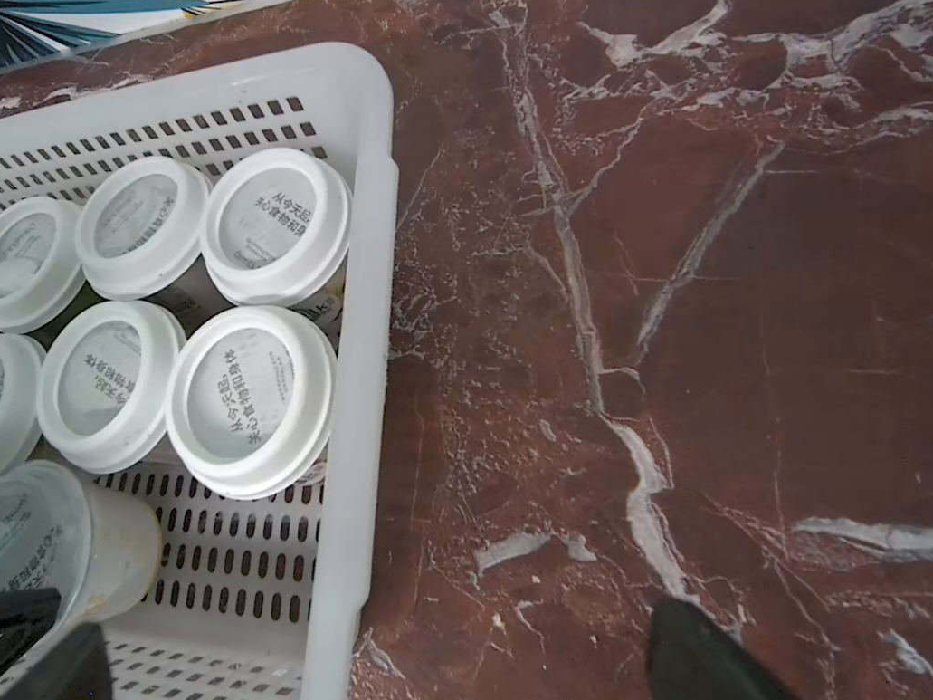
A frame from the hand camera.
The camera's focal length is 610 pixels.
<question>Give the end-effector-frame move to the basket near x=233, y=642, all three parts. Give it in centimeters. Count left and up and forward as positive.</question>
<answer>6.8, -17.3, 11.8</answer>
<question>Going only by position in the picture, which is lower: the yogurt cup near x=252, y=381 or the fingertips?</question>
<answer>the fingertips</answer>
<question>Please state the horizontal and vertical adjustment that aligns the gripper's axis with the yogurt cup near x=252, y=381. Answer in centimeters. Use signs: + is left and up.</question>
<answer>5.4, -5.8</answer>
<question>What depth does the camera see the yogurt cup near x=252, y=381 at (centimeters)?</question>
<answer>25.1</answer>
